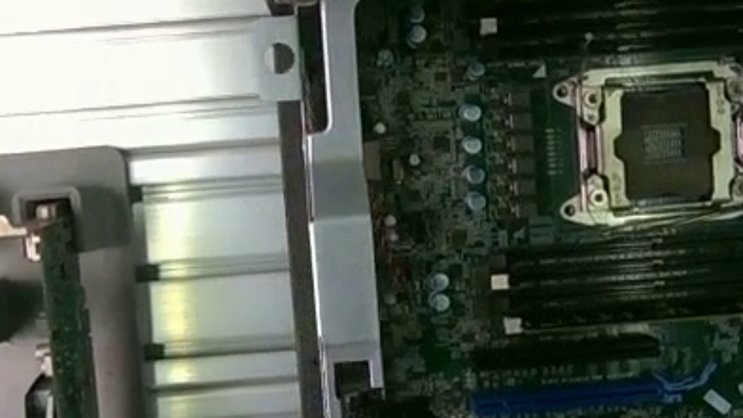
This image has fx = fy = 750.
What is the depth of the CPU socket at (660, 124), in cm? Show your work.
Physical span ≈ 7.4 cm
Endpoints: (657, 64), (667, 220)
Span in pixels = √((667 - 657)² + (220 - 64)²) = 156 px
Distance from the camera = focal length × physical span / span in pixels = 750 × 7.4 / 156 = 35.6 cm
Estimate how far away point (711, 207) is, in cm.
35.2
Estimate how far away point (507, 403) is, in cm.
35.2
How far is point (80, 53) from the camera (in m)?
0.37
